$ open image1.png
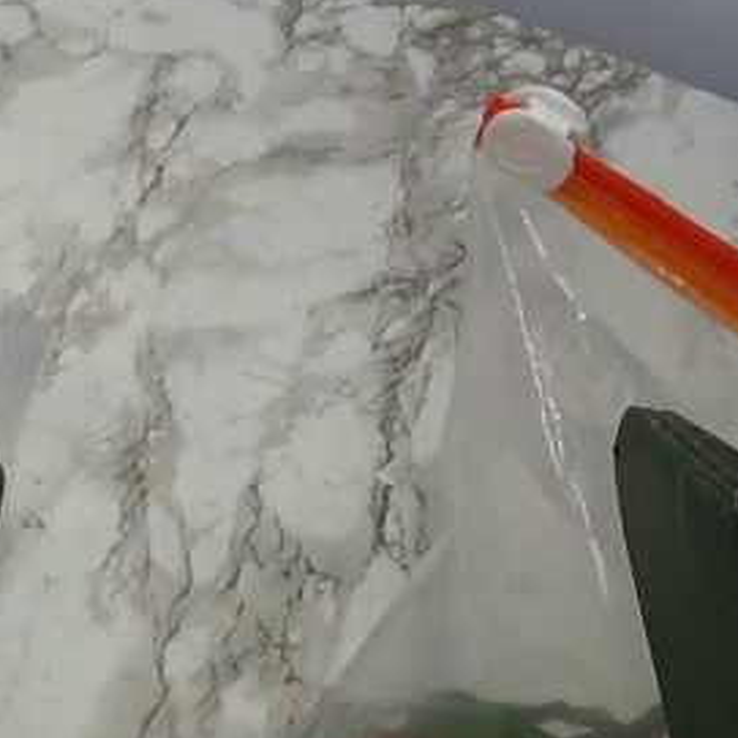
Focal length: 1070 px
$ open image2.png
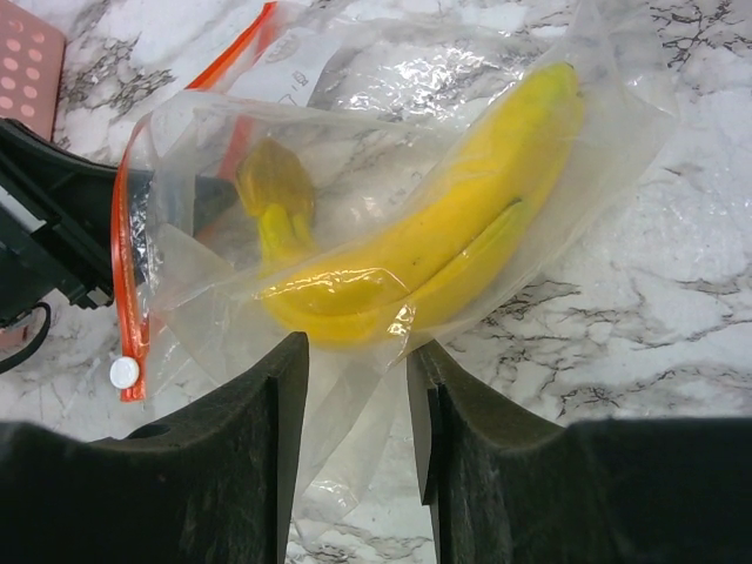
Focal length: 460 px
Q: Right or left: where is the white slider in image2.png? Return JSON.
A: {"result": "left"}
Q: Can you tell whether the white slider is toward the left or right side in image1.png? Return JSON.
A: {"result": "right"}
